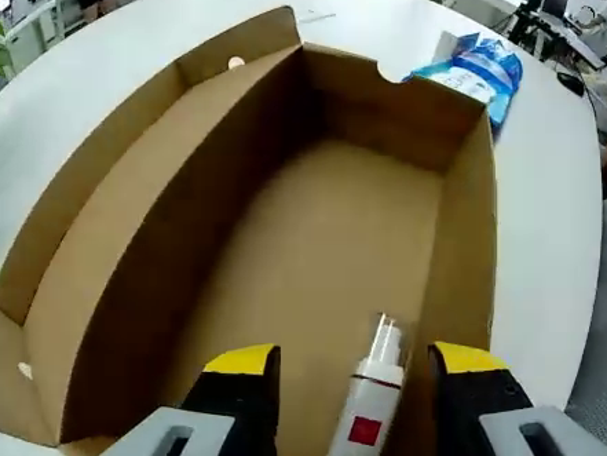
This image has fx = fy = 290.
Question: What is the distance between the camera and the surface at (397, 211)?
Options: 11.7 centimeters | 22.2 centimeters
Answer: 22.2 centimeters

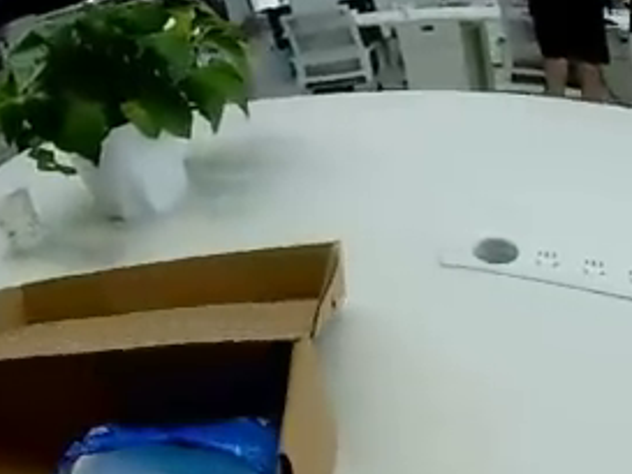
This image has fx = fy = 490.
Question: What is the distance between the camera and the surface at (366, 329)?
Options: 34.3 centimeters | 54.7 centimeters | 87.2 centimeters
Answer: 34.3 centimeters

